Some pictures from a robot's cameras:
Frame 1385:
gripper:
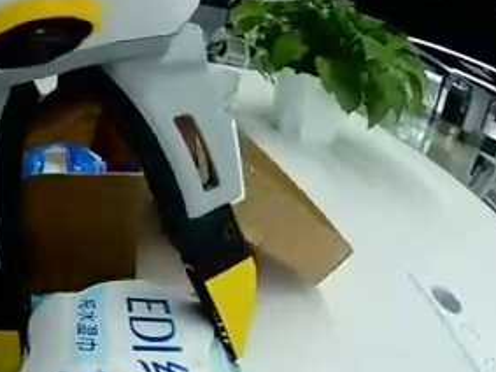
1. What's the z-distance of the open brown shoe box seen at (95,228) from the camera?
18.8 centimeters
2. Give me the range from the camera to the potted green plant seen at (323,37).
60.4 centimeters
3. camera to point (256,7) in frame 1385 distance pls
67.9 centimeters
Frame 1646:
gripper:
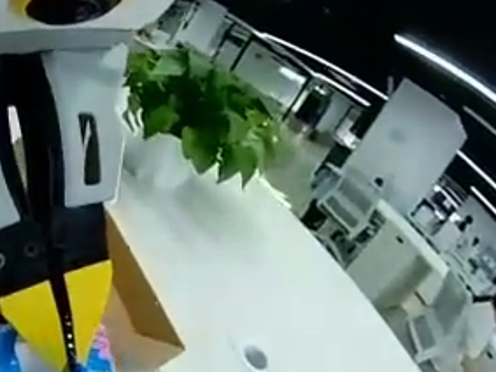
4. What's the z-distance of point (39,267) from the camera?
10.9 centimeters
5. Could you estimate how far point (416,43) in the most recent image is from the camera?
384.4 centimeters
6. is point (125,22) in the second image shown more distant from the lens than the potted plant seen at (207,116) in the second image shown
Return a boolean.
False
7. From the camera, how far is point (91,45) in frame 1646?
11.1 centimeters
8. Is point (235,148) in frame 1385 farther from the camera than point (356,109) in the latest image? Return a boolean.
False
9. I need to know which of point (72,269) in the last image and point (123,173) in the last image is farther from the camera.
Point (123,173) in the last image
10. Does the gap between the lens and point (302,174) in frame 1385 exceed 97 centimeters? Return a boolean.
False
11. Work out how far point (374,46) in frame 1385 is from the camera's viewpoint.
57.3 centimeters
